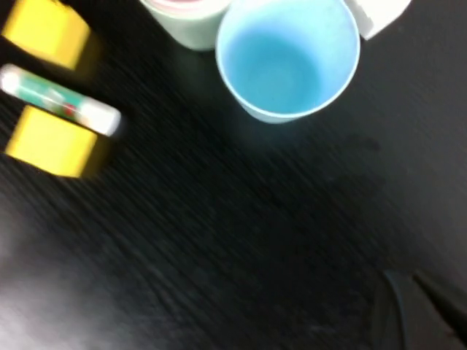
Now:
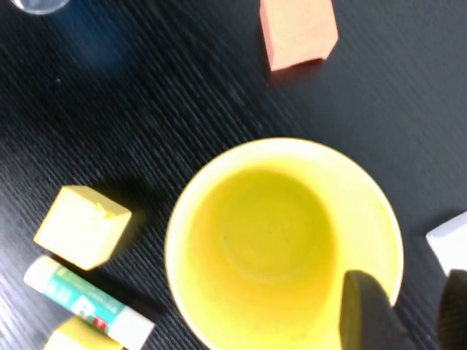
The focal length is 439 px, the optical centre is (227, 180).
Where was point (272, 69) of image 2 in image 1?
out of view
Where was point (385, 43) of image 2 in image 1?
out of view
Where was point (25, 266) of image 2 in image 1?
[0, 81]
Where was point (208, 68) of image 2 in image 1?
out of view
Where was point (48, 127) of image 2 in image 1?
out of view
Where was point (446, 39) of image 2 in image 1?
out of view
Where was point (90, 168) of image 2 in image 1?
out of view
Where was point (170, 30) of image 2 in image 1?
out of view
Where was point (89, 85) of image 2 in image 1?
out of view
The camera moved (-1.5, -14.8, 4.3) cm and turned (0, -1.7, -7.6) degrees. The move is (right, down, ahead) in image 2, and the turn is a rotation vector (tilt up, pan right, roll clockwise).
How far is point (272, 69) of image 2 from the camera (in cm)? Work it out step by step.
Same point in image 1: out of view, so can't triangulate
Estimated depth ≈ 27.4 cm
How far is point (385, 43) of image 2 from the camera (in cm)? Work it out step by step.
Same point in image 1: out of view, so can't triangulate
Estimated depth ≈ 27.2 cm
